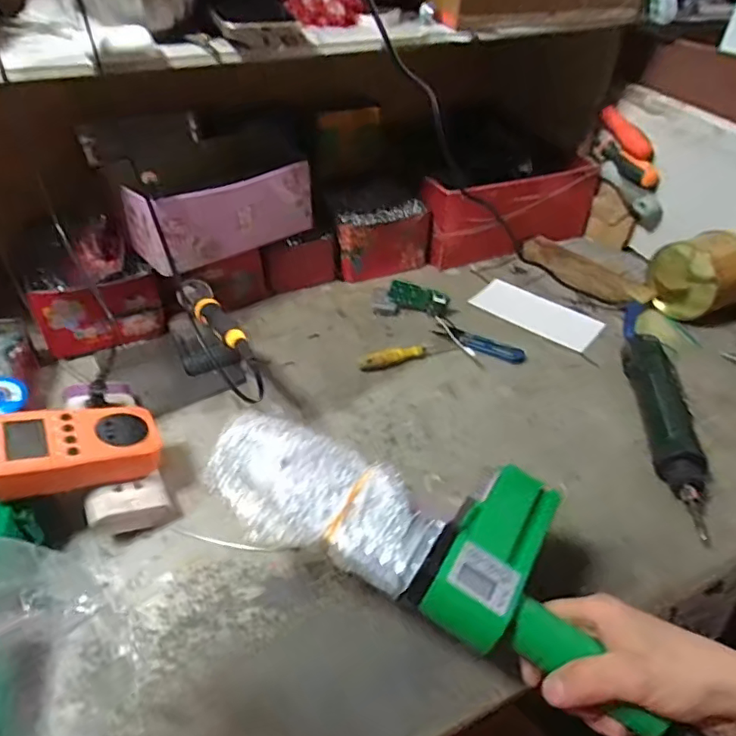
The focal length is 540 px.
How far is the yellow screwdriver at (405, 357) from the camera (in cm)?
61.7
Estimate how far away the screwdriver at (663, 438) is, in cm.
52.8
